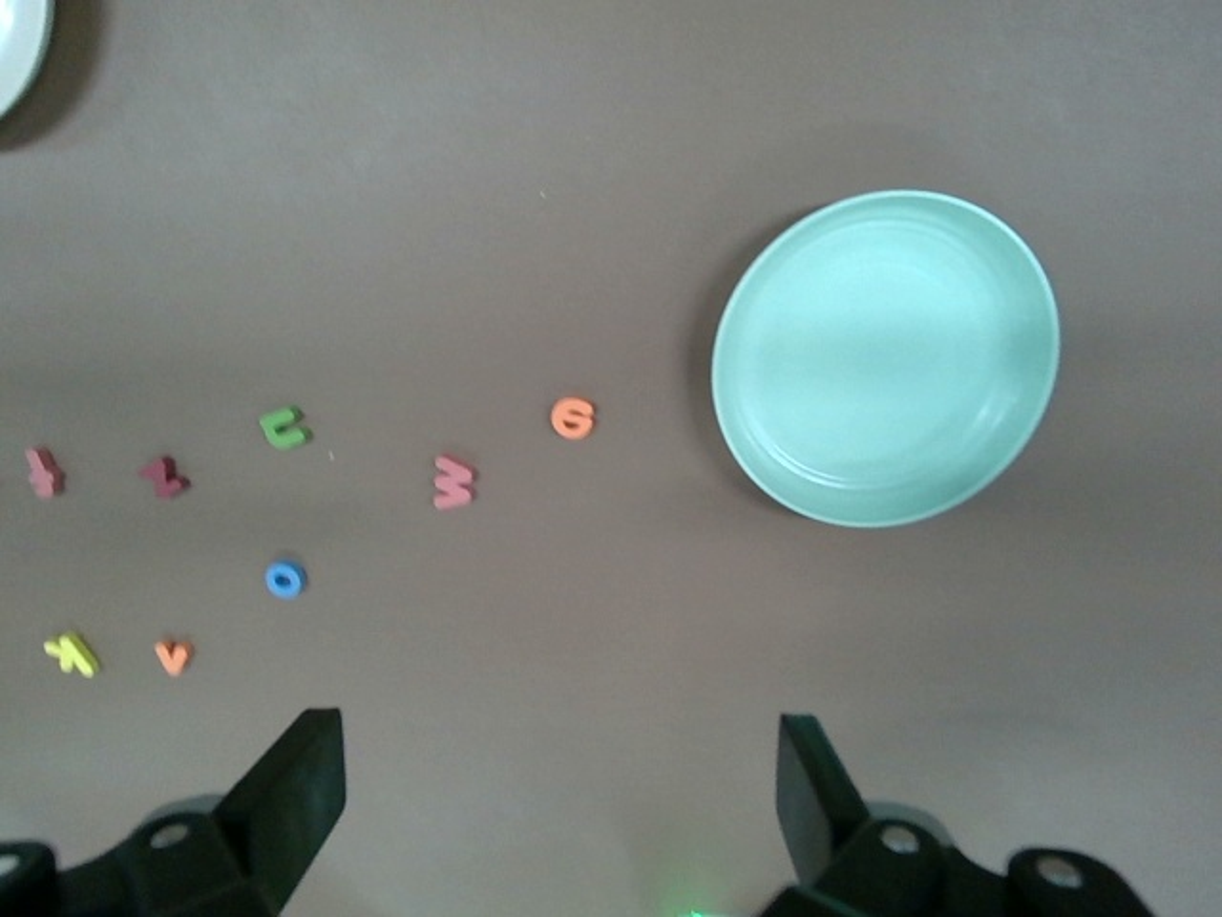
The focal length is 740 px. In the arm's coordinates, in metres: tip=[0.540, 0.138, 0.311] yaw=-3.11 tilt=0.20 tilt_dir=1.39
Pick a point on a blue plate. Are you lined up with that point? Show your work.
Blue plate: pixel (888, 344)
Going straight down, the gripper lands at: (614, 399)
Error right in the picture ≈ 0.166 m
Error up in the picture ≈ 0.036 m
Picture right, in the arm's axes = (cos(yaw), sin(yaw)) = (cos(-3.11), sin(-3.11)) = (-1.000, -0.032)
Picture up, in the arm's axes = (-sin(yaw), cos(yaw)) = (0.032, -1.000)
Move = error right · picture right + error up · picture up = 0.166 · (-1.000, -0.032) + 0.036 · (0.032, -1.000) = (-0.165, -0.041) m
Target = tip + move = (0.540, 0.138) + (-0.165, -0.041) = (0.375, 0.097) m
Distance to move = √((-0.165)² + (-0.041)²) = 0.170 m
Lined up (within 0.02 m)? 0.170 ≥ 0.02, so no
